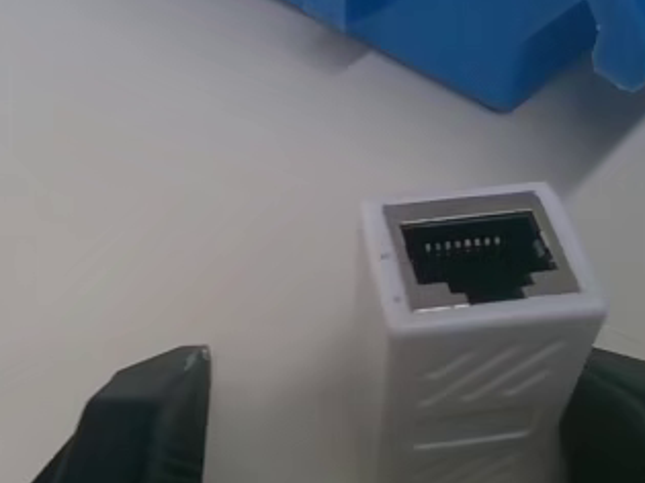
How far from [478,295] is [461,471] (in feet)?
0.08

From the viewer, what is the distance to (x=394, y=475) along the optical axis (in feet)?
0.30

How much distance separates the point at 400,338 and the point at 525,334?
12mm

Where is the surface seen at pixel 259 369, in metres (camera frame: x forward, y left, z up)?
(0.108, 0.009, -0.017)

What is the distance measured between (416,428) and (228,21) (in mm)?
121

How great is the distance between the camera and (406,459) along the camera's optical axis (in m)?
0.09

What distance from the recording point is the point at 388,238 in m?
0.09

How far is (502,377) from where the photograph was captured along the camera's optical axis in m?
0.08

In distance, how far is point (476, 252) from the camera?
0.08 meters

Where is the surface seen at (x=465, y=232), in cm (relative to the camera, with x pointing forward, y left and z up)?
(8.6, -1.5, 0.1)

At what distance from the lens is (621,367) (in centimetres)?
8.9

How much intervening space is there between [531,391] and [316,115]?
0.285 ft

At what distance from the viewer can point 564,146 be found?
0.503ft

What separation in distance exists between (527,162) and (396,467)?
7.8cm

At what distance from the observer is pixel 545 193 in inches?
3.54

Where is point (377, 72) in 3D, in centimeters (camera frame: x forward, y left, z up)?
(16.8, -1.1, 3.4)

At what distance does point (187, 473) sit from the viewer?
0.08 metres

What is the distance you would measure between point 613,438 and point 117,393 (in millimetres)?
50
